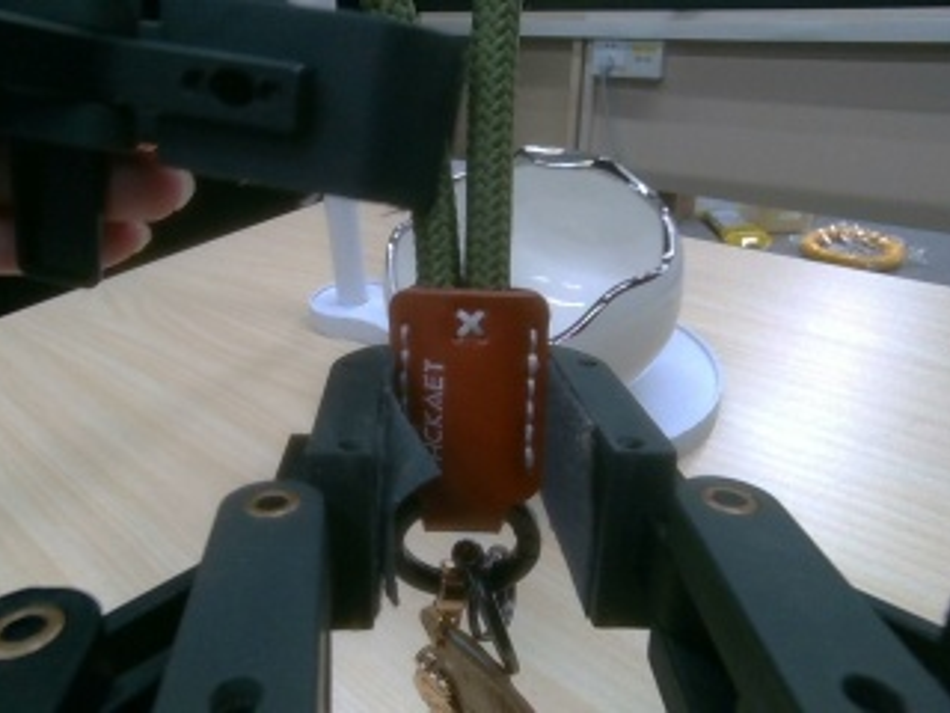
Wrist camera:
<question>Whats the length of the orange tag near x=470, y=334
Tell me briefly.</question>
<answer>That's around 34 mm.</answer>
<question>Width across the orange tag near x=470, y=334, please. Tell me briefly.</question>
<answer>roughly 19 mm</answer>
